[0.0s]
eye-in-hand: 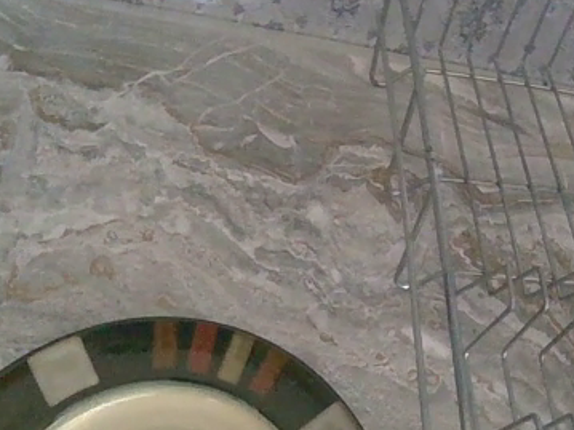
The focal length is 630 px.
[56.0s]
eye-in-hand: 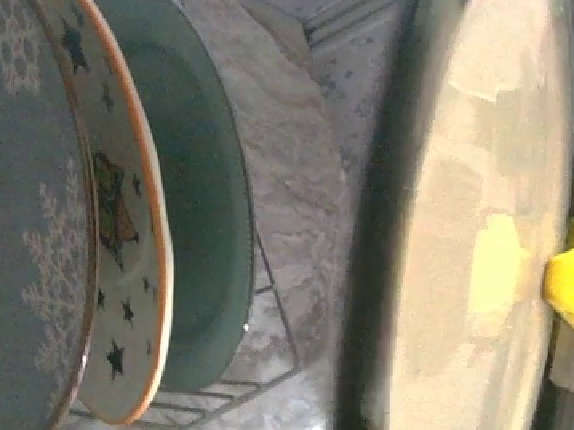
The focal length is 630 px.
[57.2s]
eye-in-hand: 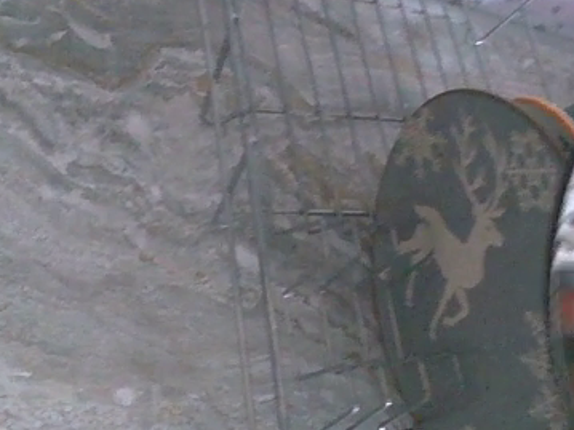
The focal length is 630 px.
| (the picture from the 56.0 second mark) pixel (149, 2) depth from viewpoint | 31.3 centimeters |
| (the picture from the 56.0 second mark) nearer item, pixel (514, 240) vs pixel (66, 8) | pixel (514, 240) |
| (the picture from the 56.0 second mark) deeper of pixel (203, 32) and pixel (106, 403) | pixel (203, 32) |
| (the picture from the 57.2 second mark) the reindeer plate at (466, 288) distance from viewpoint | 35.2 centimeters |
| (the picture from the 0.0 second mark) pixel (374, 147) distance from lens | 47.2 centimeters |
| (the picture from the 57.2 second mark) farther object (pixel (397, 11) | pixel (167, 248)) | pixel (397, 11) |
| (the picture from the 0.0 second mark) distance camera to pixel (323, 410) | 32.7 centimeters |
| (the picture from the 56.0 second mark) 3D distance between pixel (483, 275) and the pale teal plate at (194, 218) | 15.2 centimeters |
